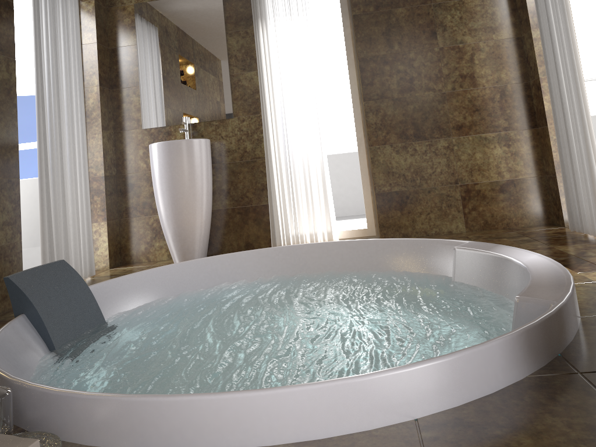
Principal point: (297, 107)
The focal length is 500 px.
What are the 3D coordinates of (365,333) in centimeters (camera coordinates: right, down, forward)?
(20, 67, 149)

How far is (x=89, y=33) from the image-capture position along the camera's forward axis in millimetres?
4084

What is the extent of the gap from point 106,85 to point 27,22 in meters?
0.79

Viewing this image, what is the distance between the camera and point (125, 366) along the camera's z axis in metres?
1.41

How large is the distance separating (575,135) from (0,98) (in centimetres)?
339

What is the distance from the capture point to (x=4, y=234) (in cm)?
276

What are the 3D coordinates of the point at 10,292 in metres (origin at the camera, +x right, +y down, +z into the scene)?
(-0.95, 0.61, 1.66)

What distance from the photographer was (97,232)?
153 inches

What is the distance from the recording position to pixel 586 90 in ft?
11.5

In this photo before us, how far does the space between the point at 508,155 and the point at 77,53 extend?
329cm

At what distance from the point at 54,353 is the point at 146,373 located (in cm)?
45

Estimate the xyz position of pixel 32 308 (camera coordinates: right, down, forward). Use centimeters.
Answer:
(-87, 66, 164)

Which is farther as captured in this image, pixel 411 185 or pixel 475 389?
pixel 411 185

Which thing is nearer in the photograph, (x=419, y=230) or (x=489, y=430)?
(x=489, y=430)

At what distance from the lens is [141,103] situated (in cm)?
417

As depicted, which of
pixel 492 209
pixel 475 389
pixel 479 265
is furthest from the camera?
pixel 492 209

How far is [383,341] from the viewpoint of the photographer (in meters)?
1.42

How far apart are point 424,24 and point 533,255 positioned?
2.56m

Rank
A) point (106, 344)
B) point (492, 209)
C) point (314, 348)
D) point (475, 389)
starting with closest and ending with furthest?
point (475, 389) < point (314, 348) < point (106, 344) < point (492, 209)

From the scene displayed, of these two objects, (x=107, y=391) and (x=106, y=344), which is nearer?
(x=107, y=391)

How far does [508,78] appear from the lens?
386cm

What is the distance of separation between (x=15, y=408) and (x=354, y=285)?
4.48 feet

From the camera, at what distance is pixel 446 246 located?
2.20 m
